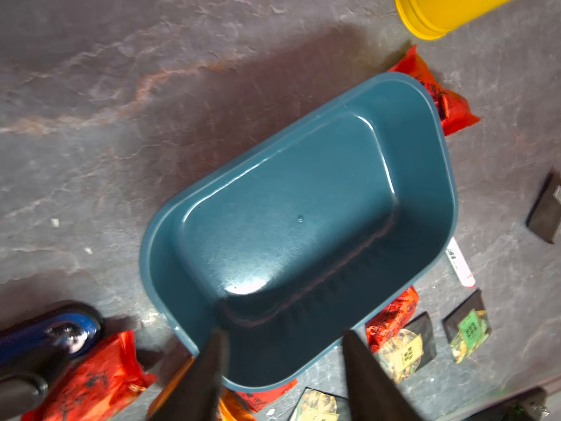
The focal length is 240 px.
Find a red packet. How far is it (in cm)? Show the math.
Position in the image: (455, 114)
Edge pixels: (402, 58), (464, 127)
Apparent size = sqrt((464 - 402)**2 + (127 - 58)**2) = 93 px
Physical size ~ 8.7 cm
Distance from the camera = focal length * physical size / apparent size = 240 * 8.7 / 93 = 22.5 cm
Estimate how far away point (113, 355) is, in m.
0.19
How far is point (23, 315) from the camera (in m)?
0.18
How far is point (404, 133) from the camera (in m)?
0.21
